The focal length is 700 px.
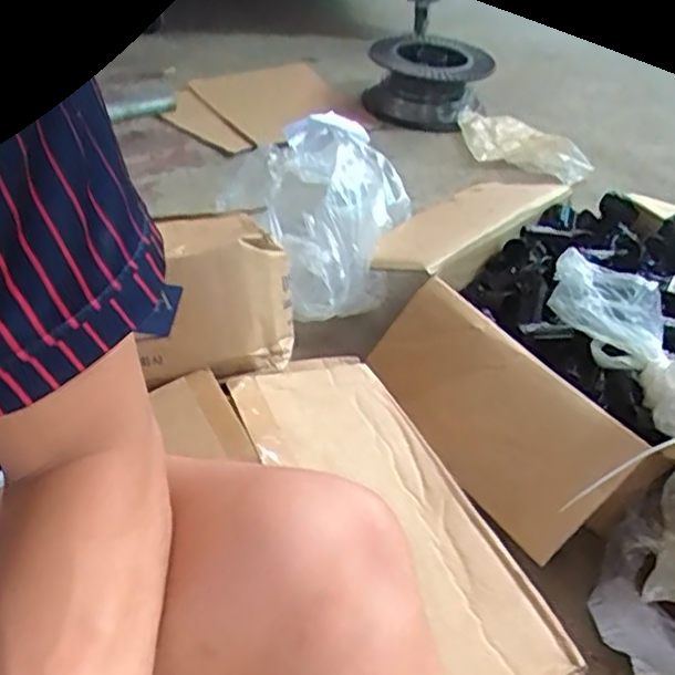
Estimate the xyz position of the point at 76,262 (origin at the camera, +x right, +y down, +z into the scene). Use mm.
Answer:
(-98, -28, 264)

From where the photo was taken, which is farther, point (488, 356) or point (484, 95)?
point (484, 95)

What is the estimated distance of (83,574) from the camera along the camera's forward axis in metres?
0.290

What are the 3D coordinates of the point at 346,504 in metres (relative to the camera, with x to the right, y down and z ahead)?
(0.005, 0.085, 0.356)

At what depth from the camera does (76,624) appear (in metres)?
0.283

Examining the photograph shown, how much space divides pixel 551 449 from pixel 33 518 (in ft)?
1.295

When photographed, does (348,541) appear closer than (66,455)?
No

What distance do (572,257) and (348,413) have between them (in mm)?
276

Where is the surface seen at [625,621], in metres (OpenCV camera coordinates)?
(0.233, 0.230, 0.565)

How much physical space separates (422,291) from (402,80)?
910 mm

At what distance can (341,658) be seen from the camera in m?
0.317

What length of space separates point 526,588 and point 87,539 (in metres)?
0.306

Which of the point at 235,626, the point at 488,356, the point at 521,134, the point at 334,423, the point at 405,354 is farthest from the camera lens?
the point at 521,134

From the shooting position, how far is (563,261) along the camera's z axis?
69.5 cm

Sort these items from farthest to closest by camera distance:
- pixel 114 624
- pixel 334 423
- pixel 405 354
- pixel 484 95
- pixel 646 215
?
pixel 484 95
pixel 646 215
pixel 405 354
pixel 334 423
pixel 114 624

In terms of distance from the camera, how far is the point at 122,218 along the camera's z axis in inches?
10.96

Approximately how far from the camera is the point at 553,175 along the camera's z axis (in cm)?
132.8

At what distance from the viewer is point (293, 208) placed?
96.3 centimetres

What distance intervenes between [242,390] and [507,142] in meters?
1.038

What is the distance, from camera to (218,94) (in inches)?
68.80

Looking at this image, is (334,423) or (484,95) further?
(484,95)

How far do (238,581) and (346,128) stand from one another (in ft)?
2.562

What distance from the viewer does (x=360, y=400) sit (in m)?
0.604
